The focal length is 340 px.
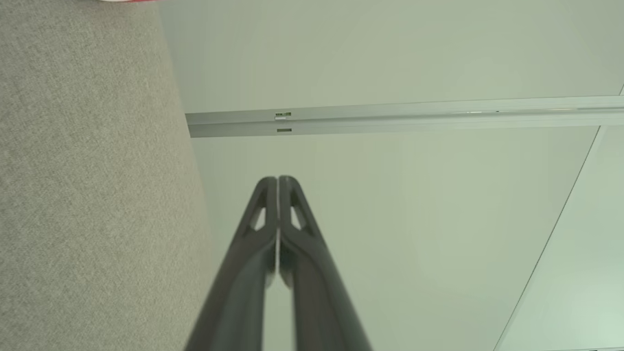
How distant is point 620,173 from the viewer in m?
0.794

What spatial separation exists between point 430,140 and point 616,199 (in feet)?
1.552

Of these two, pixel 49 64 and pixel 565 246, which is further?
pixel 565 246

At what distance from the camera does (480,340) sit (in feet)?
3.738

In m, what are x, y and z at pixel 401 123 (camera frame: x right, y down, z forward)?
(0.188, -0.112, 0.736)

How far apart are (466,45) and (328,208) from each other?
0.455 metres

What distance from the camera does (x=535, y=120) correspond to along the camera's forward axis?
2.353 feet

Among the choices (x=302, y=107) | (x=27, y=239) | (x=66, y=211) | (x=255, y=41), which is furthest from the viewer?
(x=302, y=107)

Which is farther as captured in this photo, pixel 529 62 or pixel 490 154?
pixel 490 154

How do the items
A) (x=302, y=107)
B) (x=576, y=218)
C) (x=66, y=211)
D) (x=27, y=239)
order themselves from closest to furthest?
(x=27, y=239)
(x=66, y=211)
(x=302, y=107)
(x=576, y=218)

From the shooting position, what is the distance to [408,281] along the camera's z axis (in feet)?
3.221

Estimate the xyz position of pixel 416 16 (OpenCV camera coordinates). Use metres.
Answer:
(0.186, -0.287, 0.618)

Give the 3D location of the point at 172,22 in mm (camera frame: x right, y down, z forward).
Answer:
(-250, -278, 570)

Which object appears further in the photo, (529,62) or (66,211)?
(529,62)

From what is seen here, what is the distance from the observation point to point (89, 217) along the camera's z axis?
198mm

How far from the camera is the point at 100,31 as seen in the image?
0.700 feet

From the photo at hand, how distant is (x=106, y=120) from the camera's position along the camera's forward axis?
0.218 metres

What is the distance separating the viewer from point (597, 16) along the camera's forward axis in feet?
2.007

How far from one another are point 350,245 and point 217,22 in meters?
0.631

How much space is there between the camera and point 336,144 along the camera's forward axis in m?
0.761

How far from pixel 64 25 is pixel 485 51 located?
26.56 inches

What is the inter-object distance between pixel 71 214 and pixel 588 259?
1.161 meters

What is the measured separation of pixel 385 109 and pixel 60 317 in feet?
2.161
